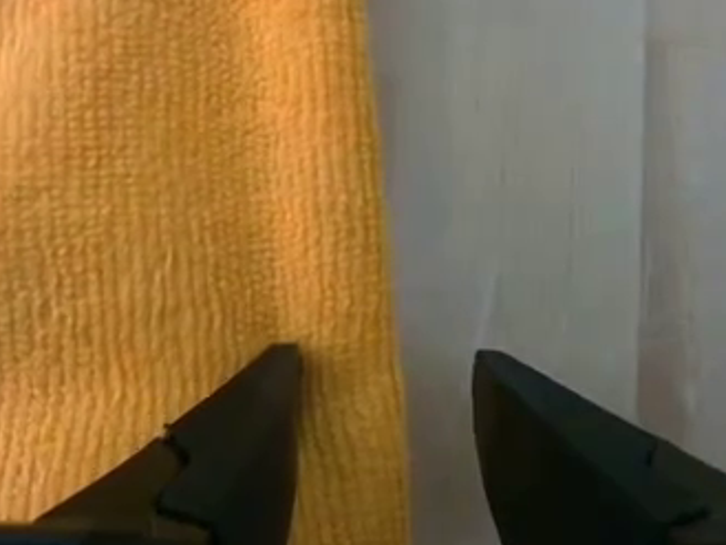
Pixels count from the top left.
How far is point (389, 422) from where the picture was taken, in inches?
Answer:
4
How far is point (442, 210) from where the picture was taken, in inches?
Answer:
5
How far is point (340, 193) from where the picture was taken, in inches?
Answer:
4
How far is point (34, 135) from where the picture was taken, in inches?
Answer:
4
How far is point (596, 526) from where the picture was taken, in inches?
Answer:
3
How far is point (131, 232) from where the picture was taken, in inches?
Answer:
4
